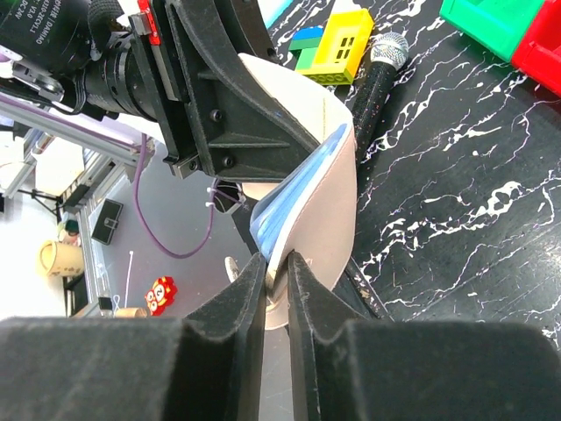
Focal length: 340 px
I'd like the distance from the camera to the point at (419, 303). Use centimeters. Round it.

~40 centimeters

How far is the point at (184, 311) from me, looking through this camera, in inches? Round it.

~24 inches

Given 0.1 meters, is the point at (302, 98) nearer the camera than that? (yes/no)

No

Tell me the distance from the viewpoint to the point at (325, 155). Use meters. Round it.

~0.15 meters

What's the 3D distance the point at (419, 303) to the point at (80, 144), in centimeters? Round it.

~74 centimeters

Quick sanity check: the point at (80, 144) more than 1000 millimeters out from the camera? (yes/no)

No

